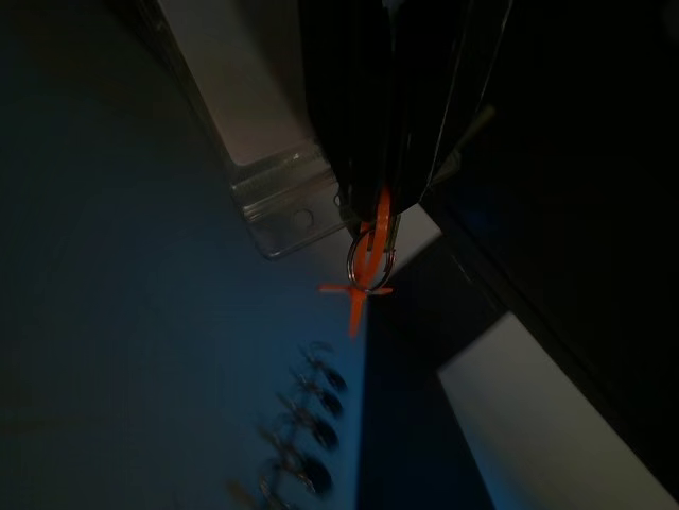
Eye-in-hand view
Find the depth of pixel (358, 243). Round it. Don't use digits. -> Eleven centimetres.
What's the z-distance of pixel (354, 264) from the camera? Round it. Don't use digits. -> Twelve centimetres.
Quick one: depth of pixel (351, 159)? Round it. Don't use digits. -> Nine centimetres.
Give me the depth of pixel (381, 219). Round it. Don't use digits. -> Ten centimetres.
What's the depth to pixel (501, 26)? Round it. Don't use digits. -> Seven centimetres.
